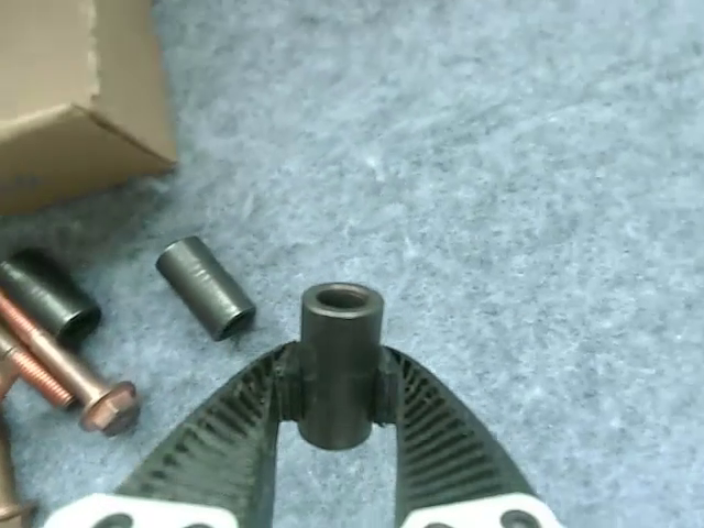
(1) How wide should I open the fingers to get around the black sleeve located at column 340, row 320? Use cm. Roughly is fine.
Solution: 2cm
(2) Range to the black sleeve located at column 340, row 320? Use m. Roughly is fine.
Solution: 0.10m
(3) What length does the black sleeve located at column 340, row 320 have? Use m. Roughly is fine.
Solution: 0.04m
